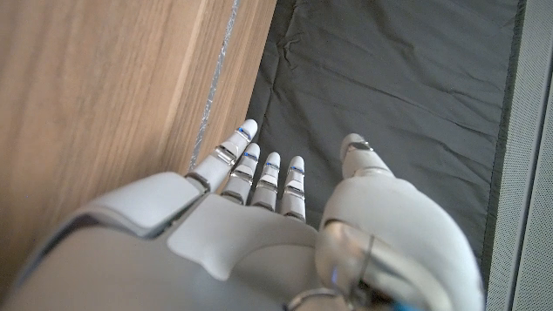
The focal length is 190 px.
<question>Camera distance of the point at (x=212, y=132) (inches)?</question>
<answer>12.4 inches</answer>
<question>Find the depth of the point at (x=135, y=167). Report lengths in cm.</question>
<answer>16.2 centimetres</answer>
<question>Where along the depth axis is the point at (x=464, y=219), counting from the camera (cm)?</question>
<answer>57.9 centimetres</answer>
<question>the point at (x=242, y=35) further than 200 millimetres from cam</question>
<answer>yes</answer>
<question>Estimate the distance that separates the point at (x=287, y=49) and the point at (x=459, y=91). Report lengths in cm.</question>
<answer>57.6 centimetres</answer>
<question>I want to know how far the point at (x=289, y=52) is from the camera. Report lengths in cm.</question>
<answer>57.5 centimetres</answer>
